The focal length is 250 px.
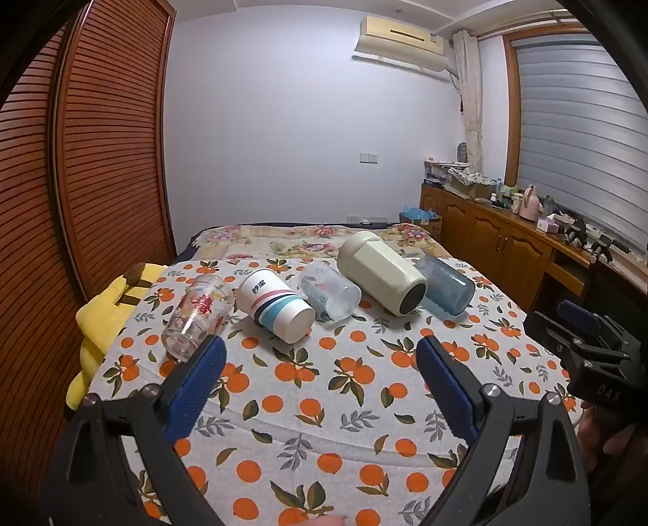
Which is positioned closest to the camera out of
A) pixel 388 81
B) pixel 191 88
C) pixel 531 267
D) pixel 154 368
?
pixel 154 368

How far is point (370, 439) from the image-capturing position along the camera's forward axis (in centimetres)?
18.3

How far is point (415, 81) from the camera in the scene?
1770mm

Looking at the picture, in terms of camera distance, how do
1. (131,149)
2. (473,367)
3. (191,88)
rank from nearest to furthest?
(473,367)
(131,149)
(191,88)

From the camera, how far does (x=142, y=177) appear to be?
2.767 ft

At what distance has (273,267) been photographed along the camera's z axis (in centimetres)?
46.9

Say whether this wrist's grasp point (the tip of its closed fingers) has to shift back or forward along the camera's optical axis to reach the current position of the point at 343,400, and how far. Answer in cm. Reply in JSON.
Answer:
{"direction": "forward", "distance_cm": 9.3}

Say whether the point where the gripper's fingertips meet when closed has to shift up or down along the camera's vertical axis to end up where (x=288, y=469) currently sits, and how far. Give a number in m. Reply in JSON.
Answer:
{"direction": "down", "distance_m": 0.130}

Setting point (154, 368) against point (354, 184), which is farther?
point (354, 184)

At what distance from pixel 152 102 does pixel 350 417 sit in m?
1.38

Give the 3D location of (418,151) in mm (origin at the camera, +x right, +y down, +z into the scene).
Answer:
(937, -1156, 2116)

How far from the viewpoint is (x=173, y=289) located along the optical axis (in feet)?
1.24

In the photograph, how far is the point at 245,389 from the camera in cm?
22.6

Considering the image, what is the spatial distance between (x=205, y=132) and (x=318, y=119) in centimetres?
99.4

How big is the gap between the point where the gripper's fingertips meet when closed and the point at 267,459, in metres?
0.14

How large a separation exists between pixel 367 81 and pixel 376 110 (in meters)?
0.30

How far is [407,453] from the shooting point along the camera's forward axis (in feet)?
0.55

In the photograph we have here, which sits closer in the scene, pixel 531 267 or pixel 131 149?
pixel 131 149

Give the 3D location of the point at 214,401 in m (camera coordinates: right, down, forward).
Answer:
(-0.107, 0.133, 0.206)

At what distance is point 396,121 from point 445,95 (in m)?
0.70

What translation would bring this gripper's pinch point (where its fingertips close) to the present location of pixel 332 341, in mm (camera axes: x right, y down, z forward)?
(12, 56, 171)

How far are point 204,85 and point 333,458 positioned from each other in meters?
2.46

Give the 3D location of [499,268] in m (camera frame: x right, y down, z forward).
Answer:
(1.173, -0.006, 1.351)

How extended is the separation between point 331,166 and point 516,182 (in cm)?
166.5

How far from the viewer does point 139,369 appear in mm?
218

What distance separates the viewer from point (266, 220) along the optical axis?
7.360ft

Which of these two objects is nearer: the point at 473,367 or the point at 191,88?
the point at 473,367
